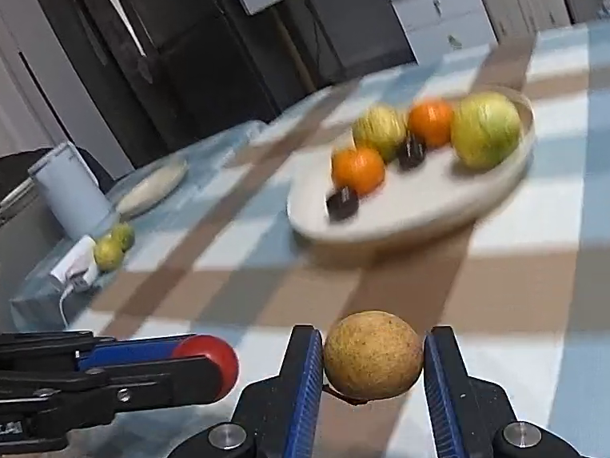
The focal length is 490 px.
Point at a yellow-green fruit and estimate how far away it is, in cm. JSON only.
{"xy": [372, 357], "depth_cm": 11.6}
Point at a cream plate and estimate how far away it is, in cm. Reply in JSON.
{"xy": [168, 177], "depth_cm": 104.2}
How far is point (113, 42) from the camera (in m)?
2.399
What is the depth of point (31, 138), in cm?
297.1
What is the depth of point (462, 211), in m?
0.288
